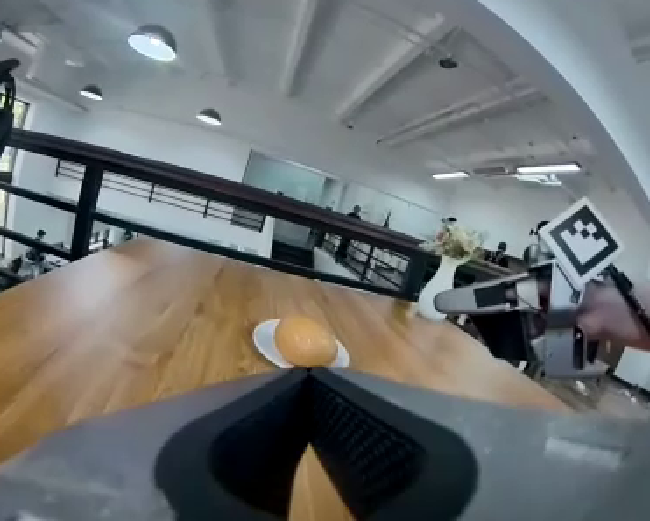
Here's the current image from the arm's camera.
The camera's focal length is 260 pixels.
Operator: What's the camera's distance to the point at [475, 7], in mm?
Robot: 853 mm.
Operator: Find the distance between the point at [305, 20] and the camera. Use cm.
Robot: 274.0 cm.
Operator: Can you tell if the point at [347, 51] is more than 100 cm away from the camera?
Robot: Yes.
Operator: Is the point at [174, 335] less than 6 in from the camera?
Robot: No.
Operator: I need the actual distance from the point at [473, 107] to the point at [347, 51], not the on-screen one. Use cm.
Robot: 219.5 cm.
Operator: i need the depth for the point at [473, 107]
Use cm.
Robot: 352.1 cm.
